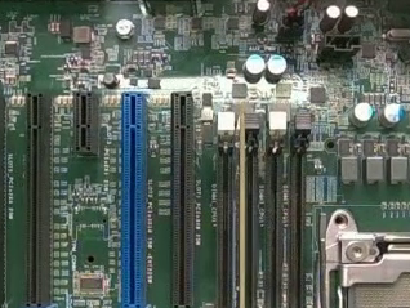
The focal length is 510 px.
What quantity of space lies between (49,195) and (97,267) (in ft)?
0.122

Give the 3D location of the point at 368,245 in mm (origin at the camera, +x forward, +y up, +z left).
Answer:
(207, -38, -68)

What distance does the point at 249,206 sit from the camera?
0.214 metres

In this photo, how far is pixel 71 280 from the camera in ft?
0.705

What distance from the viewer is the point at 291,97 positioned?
22.1 cm

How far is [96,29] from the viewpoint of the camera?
22.8cm

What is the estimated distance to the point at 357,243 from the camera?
207 mm

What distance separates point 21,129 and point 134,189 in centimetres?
5.8

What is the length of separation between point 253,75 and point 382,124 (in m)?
0.058

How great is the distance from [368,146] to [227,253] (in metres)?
0.075

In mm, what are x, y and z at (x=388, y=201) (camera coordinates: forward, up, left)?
(214, -20, -78)

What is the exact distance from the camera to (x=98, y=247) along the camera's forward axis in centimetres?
21.6

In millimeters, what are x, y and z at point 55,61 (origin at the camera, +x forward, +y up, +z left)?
(227, 40, 64)

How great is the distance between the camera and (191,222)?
214 millimetres

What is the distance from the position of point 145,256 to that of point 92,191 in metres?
0.036

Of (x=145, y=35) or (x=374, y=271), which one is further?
(x=145, y=35)

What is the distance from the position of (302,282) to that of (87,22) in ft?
0.477

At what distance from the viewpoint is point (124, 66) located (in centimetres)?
22.6

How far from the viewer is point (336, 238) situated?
0.211m
